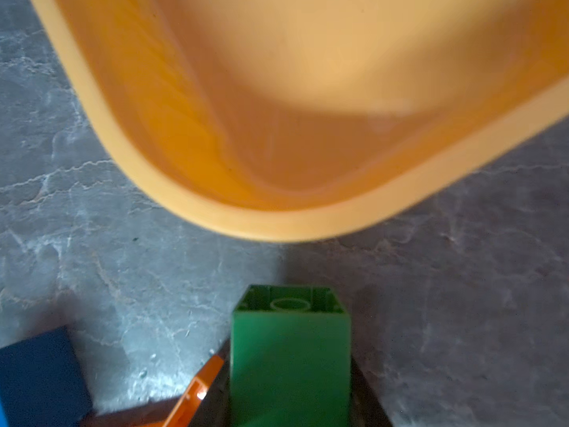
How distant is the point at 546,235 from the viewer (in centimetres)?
10.7

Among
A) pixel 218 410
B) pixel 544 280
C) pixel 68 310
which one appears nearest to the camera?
pixel 218 410

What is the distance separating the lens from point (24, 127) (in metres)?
0.138

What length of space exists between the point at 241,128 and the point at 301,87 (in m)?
0.032

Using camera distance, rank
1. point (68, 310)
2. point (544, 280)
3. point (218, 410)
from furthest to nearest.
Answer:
point (68, 310) → point (544, 280) → point (218, 410)

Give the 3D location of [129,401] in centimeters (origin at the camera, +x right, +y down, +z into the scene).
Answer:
(-7.1, 8.0, 12.1)

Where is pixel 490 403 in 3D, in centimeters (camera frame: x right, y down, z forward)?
(8.1, 7.0, 10.5)

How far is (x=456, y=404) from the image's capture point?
0.348ft

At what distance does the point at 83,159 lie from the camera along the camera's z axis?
5.23 inches

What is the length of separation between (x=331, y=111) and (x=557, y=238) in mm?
103

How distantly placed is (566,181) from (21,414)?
0.744 ft

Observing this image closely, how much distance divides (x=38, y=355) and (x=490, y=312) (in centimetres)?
18.8

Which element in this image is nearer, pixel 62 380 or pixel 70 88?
pixel 62 380

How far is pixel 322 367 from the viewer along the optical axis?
0.072 metres

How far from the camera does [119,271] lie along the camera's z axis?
0.127 m

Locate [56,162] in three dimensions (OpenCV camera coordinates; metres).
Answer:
(-0.115, -0.024, 0.135)

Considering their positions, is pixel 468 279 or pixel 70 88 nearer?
pixel 468 279

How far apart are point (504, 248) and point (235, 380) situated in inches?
4.42

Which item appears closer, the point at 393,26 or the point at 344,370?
the point at 344,370

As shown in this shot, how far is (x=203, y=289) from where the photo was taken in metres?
0.121

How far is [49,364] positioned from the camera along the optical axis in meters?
0.114

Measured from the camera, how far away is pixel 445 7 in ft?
0.372

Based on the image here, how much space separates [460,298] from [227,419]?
9.6 centimetres
